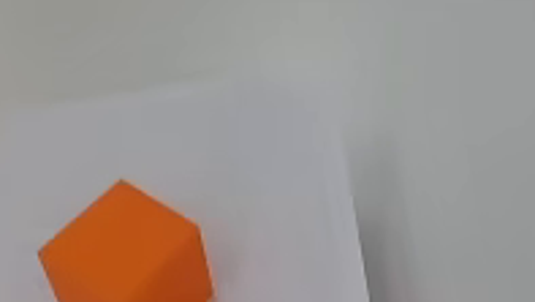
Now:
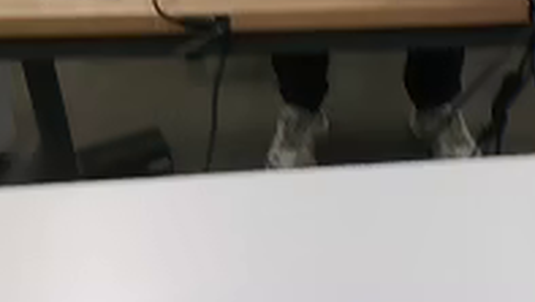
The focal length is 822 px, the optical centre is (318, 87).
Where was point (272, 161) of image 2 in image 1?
hidden
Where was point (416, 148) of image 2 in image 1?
out of view
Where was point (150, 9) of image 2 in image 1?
out of view
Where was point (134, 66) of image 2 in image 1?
out of view
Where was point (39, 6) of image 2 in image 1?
out of view
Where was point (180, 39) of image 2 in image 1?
out of view
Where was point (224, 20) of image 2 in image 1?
out of view
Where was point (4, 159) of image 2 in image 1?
out of view
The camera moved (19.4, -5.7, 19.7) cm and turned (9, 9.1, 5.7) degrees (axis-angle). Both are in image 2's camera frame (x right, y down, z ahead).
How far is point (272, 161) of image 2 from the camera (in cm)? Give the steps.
Same point in image 1: hidden, so can't triangulate
Depth by eye ≈ 197.6 cm
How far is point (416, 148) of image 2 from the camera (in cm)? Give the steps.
Same point in image 1: out of view, so can't triangulate
Depth by eye ≈ 204.1 cm
